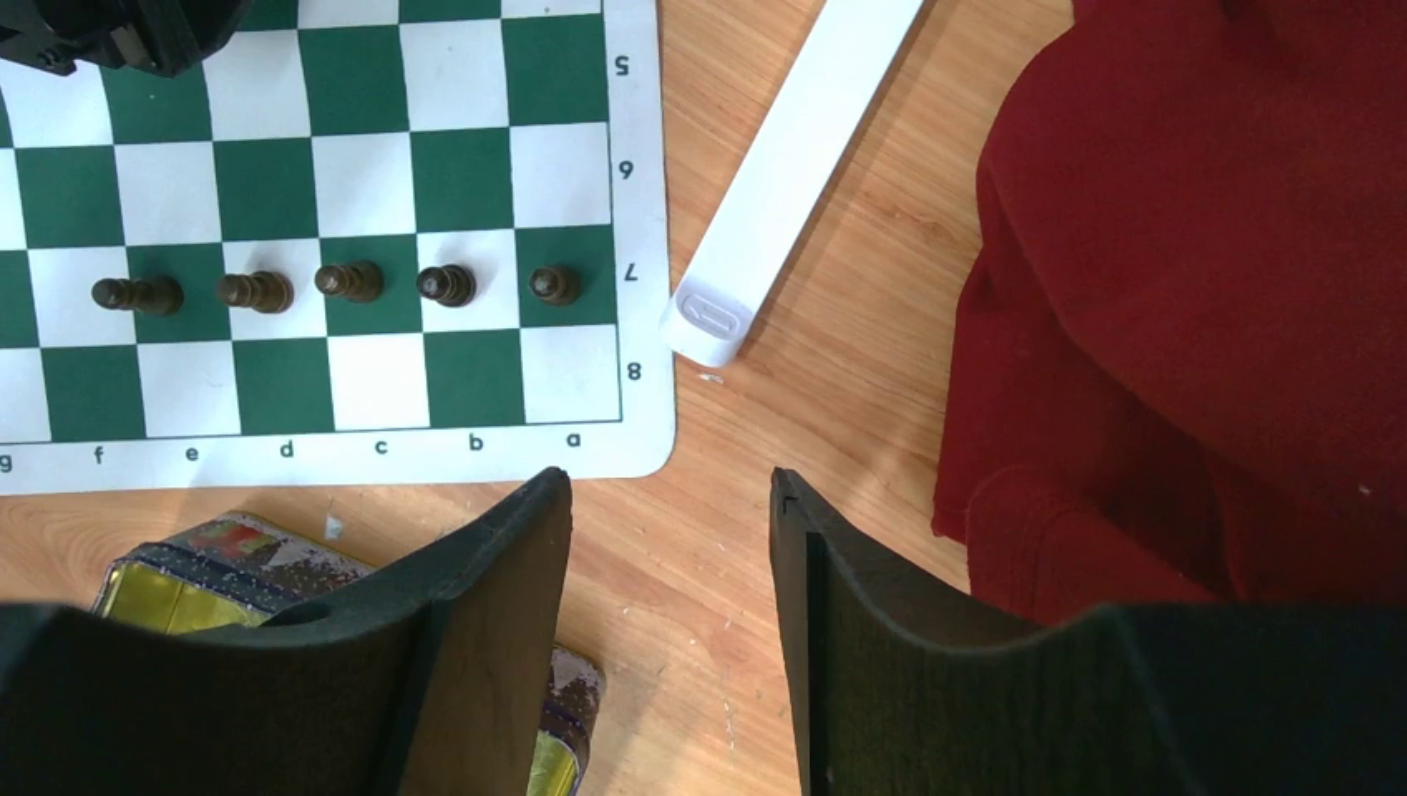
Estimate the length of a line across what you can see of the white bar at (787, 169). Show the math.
Real span ≈ 2.8 cm
Edges: (750, 149), (823, 188)
Apparent span = √((823 - 750)² + (188 - 149)²) = 83 px
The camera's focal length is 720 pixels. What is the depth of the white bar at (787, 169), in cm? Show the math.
Depth = focal length × real span / apparent span = 720 × 2.8 / 83 = 24.3 cm
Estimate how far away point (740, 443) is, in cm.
27.4
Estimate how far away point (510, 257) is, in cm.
26.6
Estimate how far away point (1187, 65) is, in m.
0.216
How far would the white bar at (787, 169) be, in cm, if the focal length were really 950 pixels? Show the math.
Depth = focal length × real span / apparent span = 950 × 2.8 / 83 = 32.0 cm
